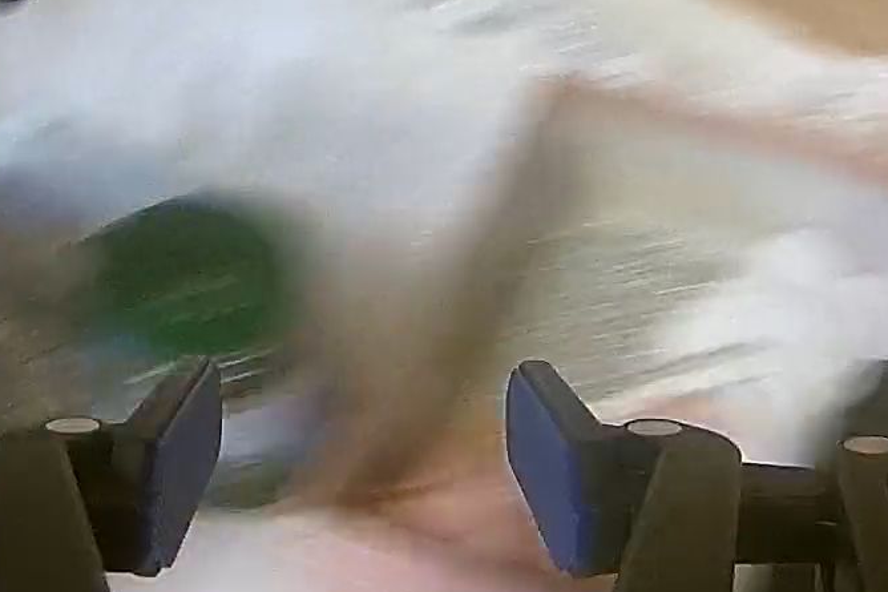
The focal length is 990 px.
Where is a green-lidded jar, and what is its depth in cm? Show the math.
Position in the image: (196, 278)
Opposite edges: (122, 372), (299, 335)
Size in pixels = sqrt((299 - 122)^2 + (372 - 335)^2) = 181 px
Real size: about 5.2 cm
Distance = focal length * real size / size in pixels = 990 * 5.2 / 181 = 28.4 cm
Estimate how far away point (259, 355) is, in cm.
27.2
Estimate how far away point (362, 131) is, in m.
0.411
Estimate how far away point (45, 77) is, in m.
0.451
